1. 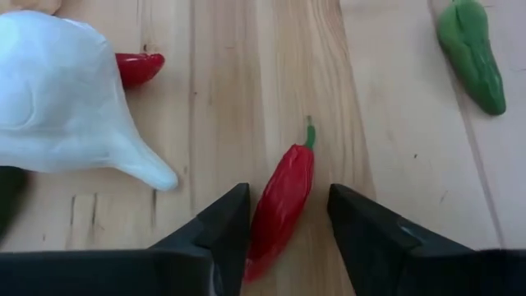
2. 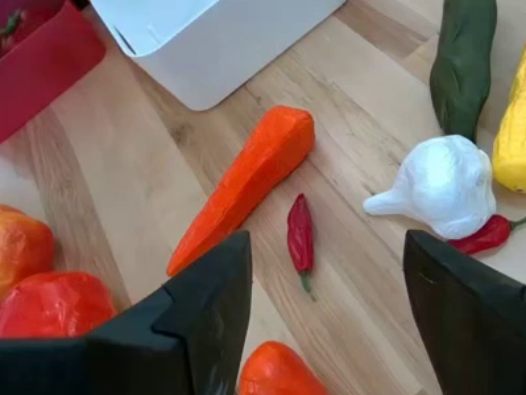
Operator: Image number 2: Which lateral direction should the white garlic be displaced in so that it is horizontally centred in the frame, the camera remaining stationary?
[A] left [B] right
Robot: [A] left
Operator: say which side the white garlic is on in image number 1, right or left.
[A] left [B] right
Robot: [A] left
